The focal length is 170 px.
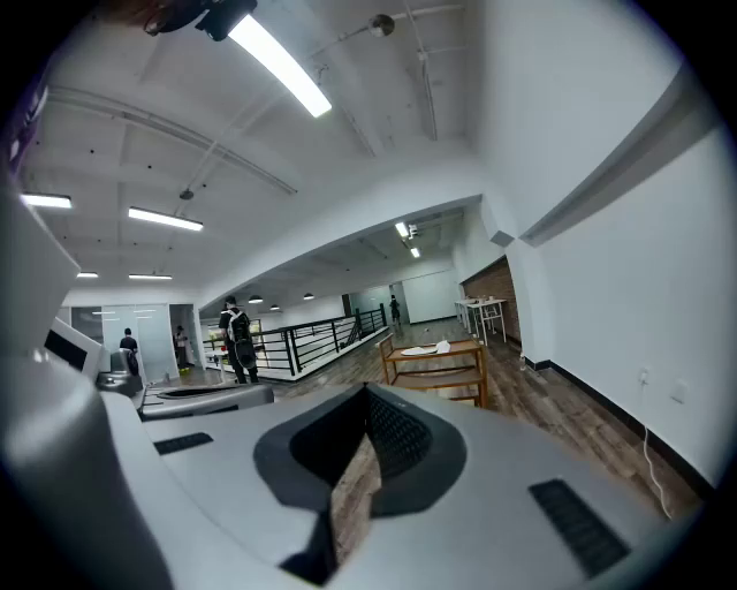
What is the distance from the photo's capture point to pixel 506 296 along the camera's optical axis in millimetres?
2518

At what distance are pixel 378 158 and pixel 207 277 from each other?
18.420 ft

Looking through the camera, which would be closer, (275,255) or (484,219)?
(484,219)

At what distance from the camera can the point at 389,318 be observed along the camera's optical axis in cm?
576.6

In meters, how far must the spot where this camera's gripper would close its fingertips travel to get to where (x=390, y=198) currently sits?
2.470

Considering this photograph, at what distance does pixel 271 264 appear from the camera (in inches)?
117.31

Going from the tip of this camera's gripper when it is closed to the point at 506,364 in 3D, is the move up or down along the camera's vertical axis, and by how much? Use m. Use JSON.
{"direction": "down", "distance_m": 0.778}

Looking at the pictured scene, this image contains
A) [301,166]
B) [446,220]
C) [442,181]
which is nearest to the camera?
[442,181]

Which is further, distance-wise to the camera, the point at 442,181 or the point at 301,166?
the point at 301,166

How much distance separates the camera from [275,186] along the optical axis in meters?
2.371

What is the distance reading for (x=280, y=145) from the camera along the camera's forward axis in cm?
179.7

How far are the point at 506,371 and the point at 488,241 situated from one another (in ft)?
6.730

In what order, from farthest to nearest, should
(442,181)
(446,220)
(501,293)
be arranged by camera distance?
1. (446,220)
2. (501,293)
3. (442,181)

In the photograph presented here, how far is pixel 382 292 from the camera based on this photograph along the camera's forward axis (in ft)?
19.895

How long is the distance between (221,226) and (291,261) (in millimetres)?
2113

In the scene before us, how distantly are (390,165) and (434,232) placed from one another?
3.160 meters

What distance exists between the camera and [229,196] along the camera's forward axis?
236.1cm

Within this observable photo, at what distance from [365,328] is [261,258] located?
3.794 meters

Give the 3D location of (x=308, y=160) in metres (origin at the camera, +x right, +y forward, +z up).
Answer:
(-0.901, 2.189, 2.136)

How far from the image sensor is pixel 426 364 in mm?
2626

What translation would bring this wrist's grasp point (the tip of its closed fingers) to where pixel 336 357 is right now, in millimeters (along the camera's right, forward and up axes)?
(-715, 3959, -1353)

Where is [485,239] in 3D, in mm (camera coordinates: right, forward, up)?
(2066, 2608, 1056)

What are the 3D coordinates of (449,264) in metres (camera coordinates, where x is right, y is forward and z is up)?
(2.773, 5.452, 1.178)

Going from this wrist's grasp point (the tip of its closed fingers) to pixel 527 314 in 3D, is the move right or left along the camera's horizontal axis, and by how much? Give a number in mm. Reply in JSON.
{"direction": "right", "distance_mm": 1801}

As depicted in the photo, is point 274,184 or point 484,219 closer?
point 484,219

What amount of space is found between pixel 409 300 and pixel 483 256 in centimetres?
327.7

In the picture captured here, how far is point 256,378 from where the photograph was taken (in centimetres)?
243.4
